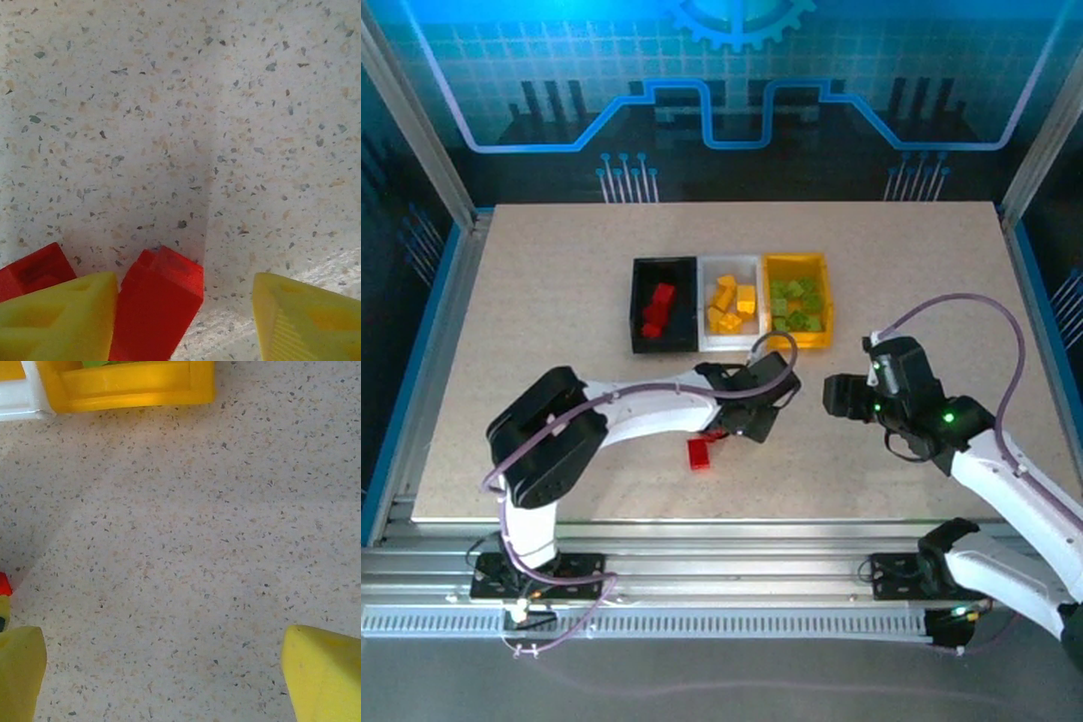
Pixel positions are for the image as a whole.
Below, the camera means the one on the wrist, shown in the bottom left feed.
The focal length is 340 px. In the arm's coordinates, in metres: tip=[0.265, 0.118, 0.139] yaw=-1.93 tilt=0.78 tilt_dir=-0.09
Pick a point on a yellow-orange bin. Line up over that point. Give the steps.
Yellow-orange bin: at (122, 391)
Spot straight below the gripper: (214, 627)
Gap right in the image ≈ -0.050 m
Gap up in the image ≈ 0.156 m
Image right, in the arm's axes = (cos(yaw), sin(yaw)) = (cos(-1.93), sin(-1.93)) = (-0.352, -0.936)
Image up, in the arm's axes = (-sin(yaw), cos(yaw)) = (0.936, -0.352)
Move = gap right · image right + gap up · image up = -0.050 · (-0.352, -0.936) + 0.156 · (0.936, -0.352) = (0.164, -0.008) m
Target = tip + move = (0.265, 0.118) + (0.164, -0.008) = (0.429, 0.110) m
Length of the move = √(0.164² + (-0.008)²) = 0.164 m
Lined up before the move (within 0.02 m)? 0.164 ≥ 0.02, so no
